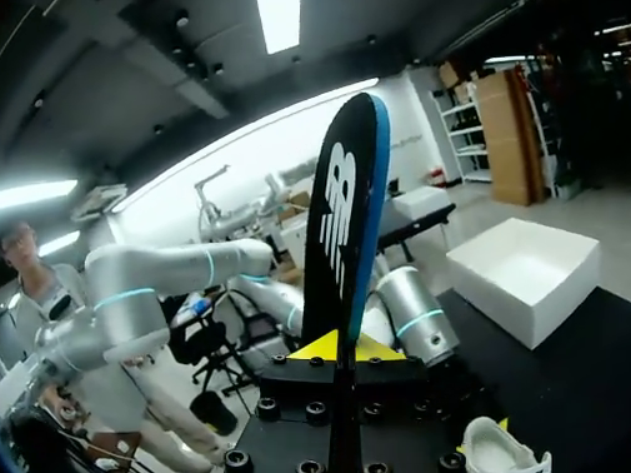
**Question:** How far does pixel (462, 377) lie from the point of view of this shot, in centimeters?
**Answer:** About 32.4 cm.

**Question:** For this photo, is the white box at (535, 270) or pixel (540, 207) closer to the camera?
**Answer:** The white box at (535, 270) is the nearer one.

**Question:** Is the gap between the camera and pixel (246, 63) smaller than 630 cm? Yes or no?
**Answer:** yes

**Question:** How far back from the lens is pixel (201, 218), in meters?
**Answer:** It's about 1.905 m away.

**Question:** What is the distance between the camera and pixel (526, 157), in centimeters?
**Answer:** About 241.8 cm.

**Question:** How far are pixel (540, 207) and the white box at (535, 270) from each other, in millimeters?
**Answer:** The distance is about 2957 mm.

